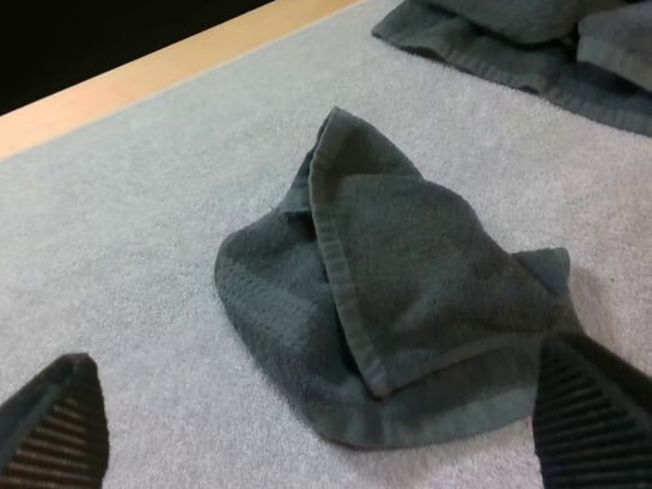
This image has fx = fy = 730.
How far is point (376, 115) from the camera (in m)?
0.56
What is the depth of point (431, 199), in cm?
42.5
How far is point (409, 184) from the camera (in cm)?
43.1
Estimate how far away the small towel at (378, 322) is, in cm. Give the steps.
Physical span: about 15.4 cm
Edges: (313, 425), (459, 197)
Span in the image = sqrt((459 - 313)^2 + (425 - 197)^2) = 271 px
Depth = focal length * physical span / span in the image = 730 * 15.4 / 271 = 41.5 cm
